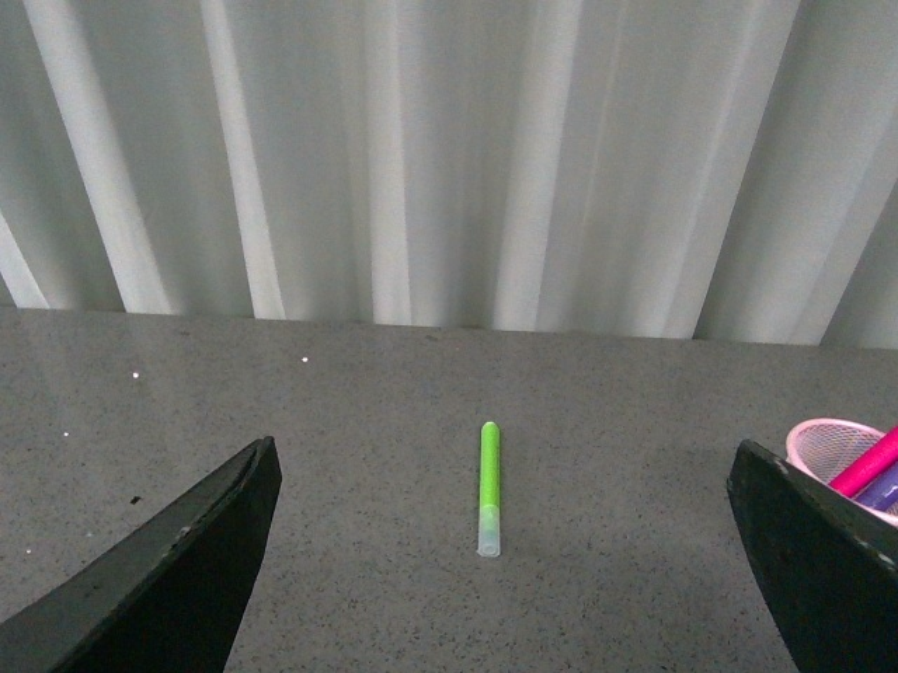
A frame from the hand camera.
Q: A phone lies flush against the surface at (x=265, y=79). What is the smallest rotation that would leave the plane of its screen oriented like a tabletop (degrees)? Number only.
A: 88
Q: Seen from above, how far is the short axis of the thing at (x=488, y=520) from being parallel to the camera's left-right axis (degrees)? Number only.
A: 3
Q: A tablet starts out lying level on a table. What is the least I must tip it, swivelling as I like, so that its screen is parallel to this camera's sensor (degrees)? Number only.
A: 60
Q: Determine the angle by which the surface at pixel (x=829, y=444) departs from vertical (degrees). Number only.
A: 21
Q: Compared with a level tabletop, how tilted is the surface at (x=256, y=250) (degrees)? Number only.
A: 83
